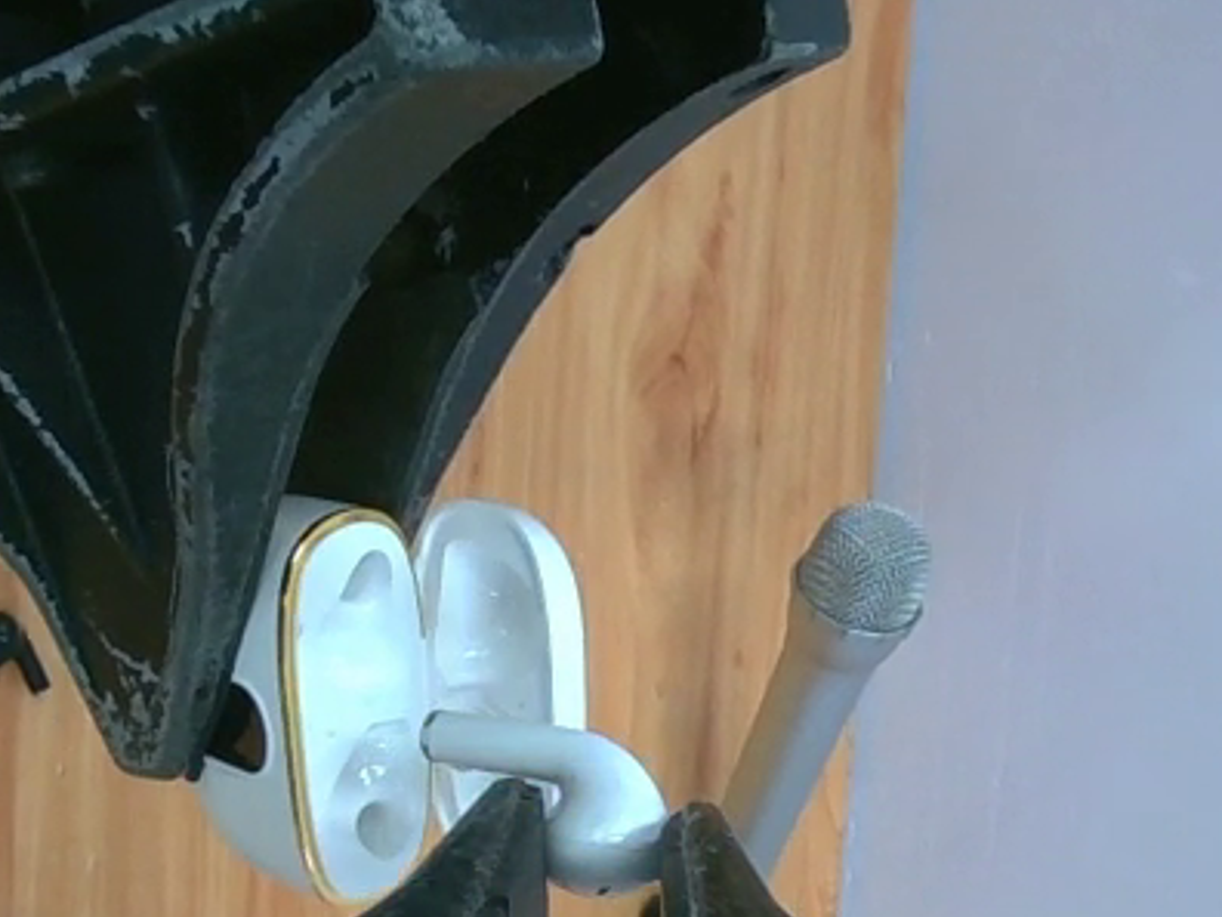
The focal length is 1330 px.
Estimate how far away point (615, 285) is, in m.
0.556
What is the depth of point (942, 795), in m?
0.677
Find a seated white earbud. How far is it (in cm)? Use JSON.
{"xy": [600, 835], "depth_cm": 13.9}
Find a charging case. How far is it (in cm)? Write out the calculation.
Pixel: (402, 631)
Endpoints: (347, 902), (465, 502)
Span in the image = sqrt((465 - 347)^2 + (902 - 502)^2) = 417 px
Actual span: about 5.4 cm
Distance from the camera = focal length * actual span / span in the image = 1330 * 5.4 / 417 = 17.2 cm
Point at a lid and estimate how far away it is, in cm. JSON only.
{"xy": [492, 563], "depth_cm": 17.2}
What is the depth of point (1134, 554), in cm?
60.7
